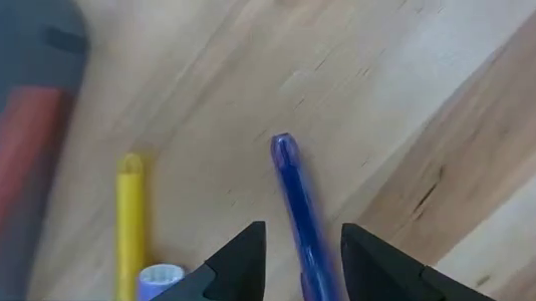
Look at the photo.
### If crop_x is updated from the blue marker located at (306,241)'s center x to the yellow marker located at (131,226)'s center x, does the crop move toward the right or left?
left

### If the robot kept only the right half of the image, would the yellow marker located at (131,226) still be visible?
no

